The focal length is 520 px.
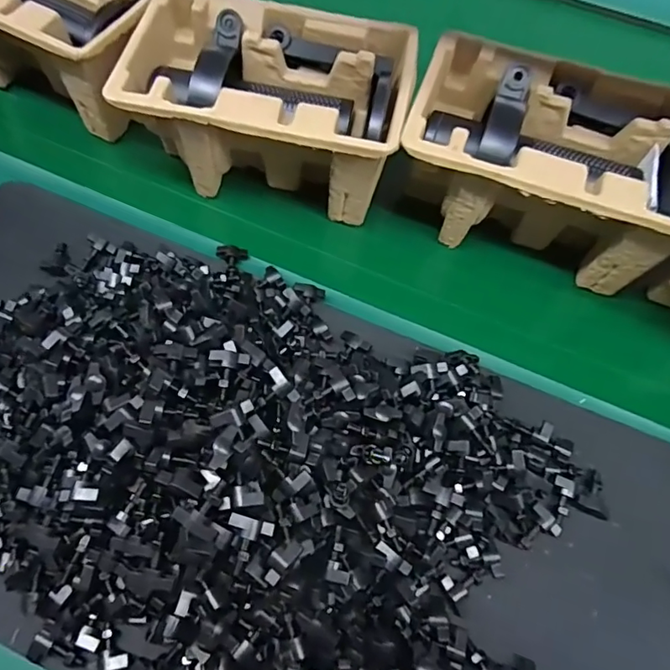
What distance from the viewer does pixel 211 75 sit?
40.5cm

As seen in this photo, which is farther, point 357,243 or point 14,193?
point 357,243

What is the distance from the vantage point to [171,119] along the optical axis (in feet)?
1.263

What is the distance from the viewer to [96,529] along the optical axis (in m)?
0.300

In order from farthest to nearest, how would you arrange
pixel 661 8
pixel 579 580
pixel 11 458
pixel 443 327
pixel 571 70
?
pixel 661 8 → pixel 443 327 → pixel 571 70 → pixel 579 580 → pixel 11 458

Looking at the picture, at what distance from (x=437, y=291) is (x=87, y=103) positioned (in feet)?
1.220

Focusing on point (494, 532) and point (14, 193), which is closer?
point (494, 532)

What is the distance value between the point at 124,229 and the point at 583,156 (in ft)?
1.283

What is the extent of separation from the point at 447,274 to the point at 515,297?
0.068 meters

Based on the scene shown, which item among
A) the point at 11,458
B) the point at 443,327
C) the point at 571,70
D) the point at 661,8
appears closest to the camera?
the point at 11,458

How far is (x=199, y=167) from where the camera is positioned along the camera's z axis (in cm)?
43.8

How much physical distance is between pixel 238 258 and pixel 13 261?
0.613 feet

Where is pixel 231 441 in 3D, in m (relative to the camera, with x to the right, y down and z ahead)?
(-0.057, 0.058, 0.282)

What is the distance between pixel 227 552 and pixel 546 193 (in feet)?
1.048

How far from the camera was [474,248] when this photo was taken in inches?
19.42

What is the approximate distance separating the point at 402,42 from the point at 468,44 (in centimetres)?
5.3

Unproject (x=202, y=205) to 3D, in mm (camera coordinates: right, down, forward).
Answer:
(-127, -124, 488)

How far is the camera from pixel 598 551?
36.0 cm

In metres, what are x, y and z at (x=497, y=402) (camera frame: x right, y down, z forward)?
(0.120, 0.050, 0.397)

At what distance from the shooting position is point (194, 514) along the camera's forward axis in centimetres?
27.9

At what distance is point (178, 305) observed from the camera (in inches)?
14.40

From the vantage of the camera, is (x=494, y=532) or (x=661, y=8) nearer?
(x=494, y=532)

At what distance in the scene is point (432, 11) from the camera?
3.275ft
